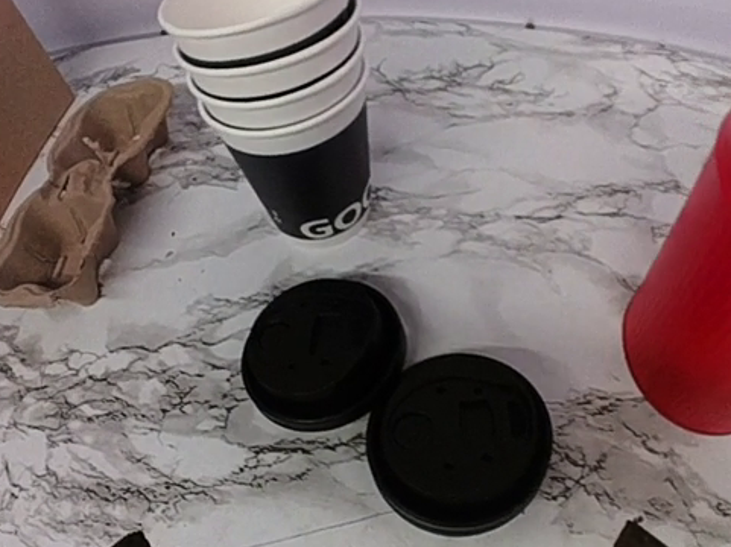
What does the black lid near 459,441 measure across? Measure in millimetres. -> Approximately 80 millimetres.
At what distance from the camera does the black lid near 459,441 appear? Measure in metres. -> Approximately 0.22 metres.
